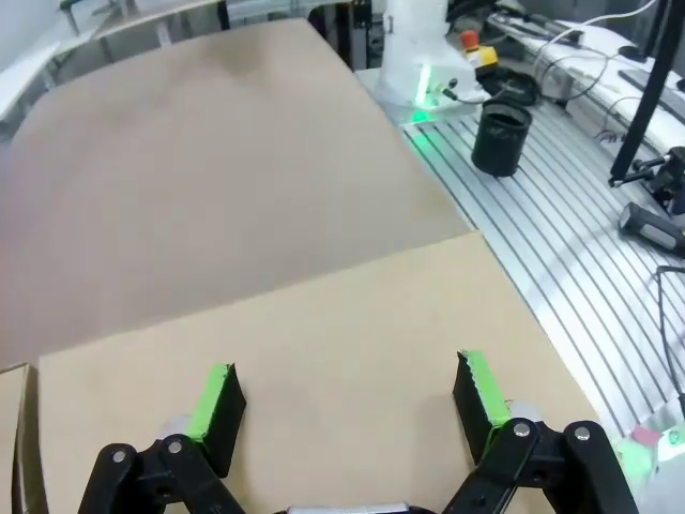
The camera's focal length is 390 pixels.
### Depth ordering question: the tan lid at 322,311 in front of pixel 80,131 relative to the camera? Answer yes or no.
Yes

